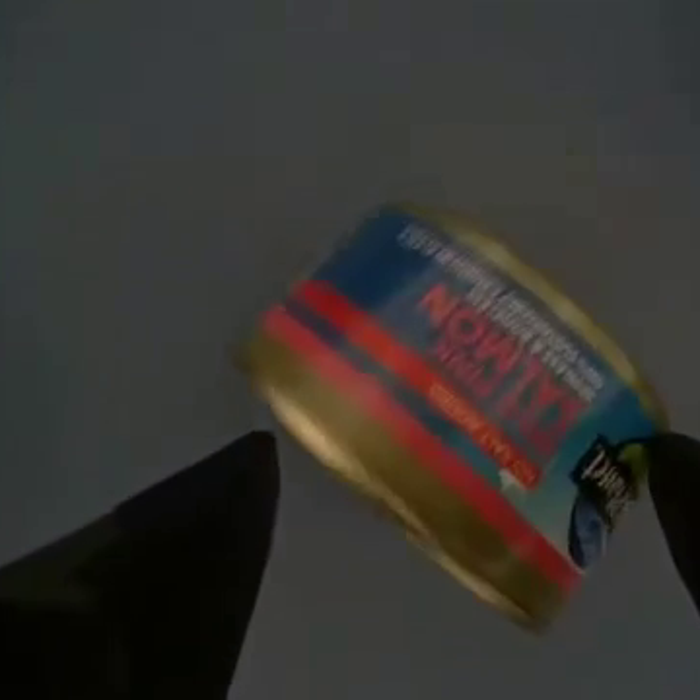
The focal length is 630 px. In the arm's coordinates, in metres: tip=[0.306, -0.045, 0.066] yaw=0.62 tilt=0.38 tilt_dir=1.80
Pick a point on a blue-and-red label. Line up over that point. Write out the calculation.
Blue-and-red label: pixel (450, 407)
Where the gripper would land: (472, 466)
Offset right in the picture ≈ -0.008 m
Offset up in the picture ≈ 0.012 m
Picture right, in the arm's axes = (cos(yaw), sin(yaw)) = (cos(0.62), sin(0.62)) = (0.814, 0.581)
Picture up, in the arm's axes = (-sin(yaw), cos(yaw)) = (-0.581, 0.814)
Move = offset right × picture right + offset up × picture up = -0.008 × (0.814, 0.581) + 0.012 × (-0.581, 0.814) = (-0.013, 0.005) m
Target = tip + move = (0.306, -0.045) + (-0.013, 0.005) = (0.293, -0.040) m
Distance to move = √((-0.013)² + 0.005²) = 0.014 m
Lined up to begin with (within 0.02 m)? 0.014 < 0.02, so yes
